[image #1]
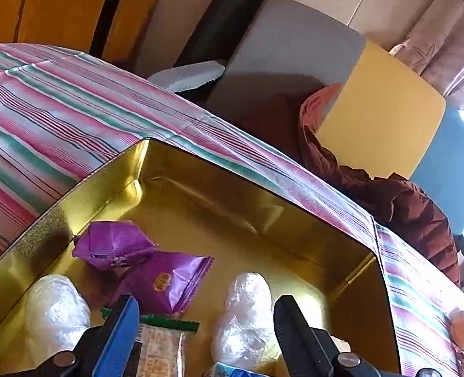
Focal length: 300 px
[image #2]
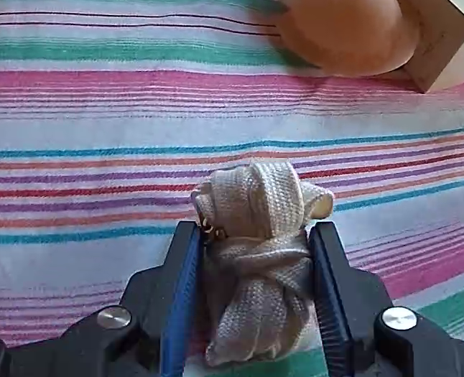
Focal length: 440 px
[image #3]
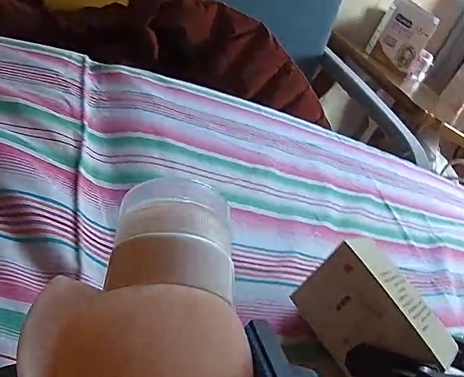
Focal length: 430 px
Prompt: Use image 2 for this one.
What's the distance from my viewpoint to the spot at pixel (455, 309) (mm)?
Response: 144

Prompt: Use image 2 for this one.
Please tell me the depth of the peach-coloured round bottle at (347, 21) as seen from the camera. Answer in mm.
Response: 187

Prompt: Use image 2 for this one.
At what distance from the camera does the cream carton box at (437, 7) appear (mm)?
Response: 195

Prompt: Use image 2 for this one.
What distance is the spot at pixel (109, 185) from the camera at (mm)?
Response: 138

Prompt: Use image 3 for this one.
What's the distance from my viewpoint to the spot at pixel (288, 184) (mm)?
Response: 396

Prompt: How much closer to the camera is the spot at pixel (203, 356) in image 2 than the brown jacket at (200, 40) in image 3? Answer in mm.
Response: 497

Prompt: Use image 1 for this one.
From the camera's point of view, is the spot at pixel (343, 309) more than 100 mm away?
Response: Yes

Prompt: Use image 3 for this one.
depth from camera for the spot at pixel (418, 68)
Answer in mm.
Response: 1509

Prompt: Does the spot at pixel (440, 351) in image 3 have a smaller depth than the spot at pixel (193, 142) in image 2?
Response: No

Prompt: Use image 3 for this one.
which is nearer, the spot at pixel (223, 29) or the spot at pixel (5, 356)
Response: spot at pixel (5, 356)

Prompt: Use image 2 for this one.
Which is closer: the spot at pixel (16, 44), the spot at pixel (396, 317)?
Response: spot at pixel (396, 317)

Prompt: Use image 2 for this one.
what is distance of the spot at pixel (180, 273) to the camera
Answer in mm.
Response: 96

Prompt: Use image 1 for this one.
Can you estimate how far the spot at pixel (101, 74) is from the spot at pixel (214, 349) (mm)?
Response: 509

